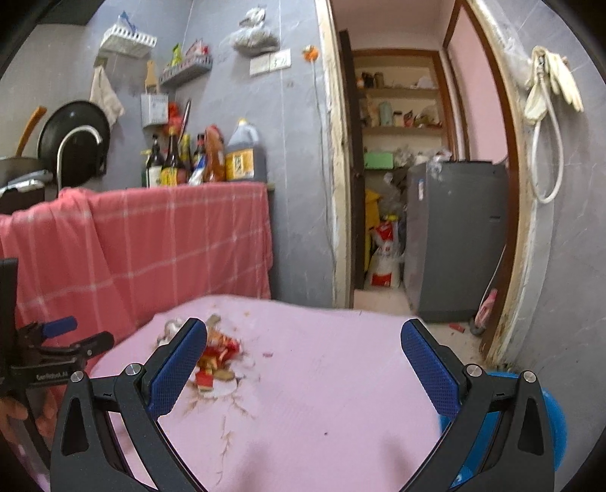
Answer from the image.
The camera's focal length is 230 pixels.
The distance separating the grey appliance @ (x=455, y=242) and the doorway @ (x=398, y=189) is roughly 0.73 m.
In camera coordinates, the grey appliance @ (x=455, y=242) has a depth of 0.94 m.
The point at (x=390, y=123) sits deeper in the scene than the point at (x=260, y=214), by 0.96 m.
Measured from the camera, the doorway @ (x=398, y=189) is 1.54 m away.
